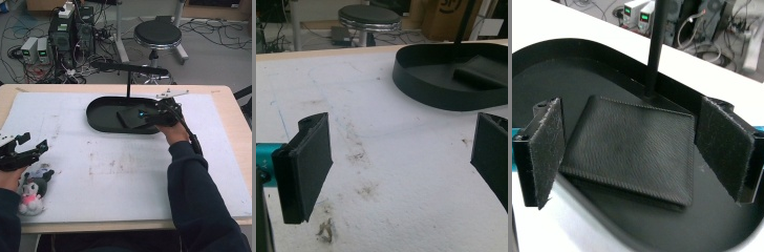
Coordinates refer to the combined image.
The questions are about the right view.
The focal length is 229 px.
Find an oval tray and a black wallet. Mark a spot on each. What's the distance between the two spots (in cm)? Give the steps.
Oval tray: at (520, 79), depth ≈ 28.3 cm
Black wallet: at (634, 147), depth ≈ 20.4 cm
Gap across the image ≈ 15.4 cm
Depth gap = 28.3 - 20.4 = 7.9 cm
Distance = √(gap across the image² + depth gap²) = √(15.4² + 7.9²) = 17.3 cm
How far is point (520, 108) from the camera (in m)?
0.252
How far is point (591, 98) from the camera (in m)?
0.244
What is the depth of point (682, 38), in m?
1.493
